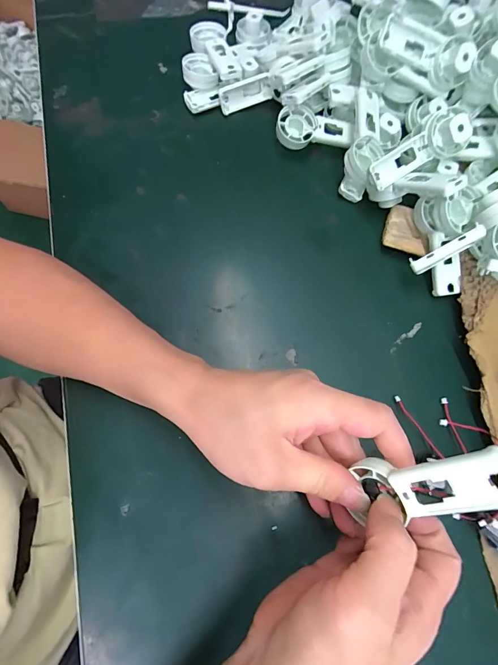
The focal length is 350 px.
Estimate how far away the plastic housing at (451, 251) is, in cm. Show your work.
Opposite edges: (411, 269), (486, 229)
Actual size ≈ 7.1 cm
Size in the image = √((486 - 411)² + (269 - 229)²) = 85 px
Distance from the camera = focal length × actual size / size in the image = 350 × 7.1 / 85 = 29.2 cm
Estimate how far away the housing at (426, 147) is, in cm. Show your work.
Opposite edges: (377, 190), (468, 115)
Actual size ≈ 10.4 cm
Size in the image = √((468 - 377)² + (190 - 115)²) = 118 px
Distance from the camera = focal length × actual size / size in the image = 350 × 10.4 / 118 = 30.8 cm
